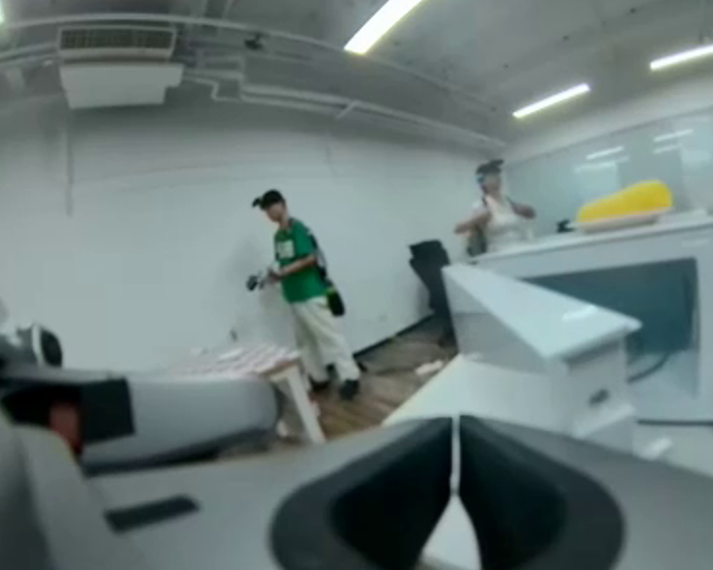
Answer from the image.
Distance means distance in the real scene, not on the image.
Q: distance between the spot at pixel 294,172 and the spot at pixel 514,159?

4.40 metres.

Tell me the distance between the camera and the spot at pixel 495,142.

4.59 metres.

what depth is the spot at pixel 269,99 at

2.62 metres.

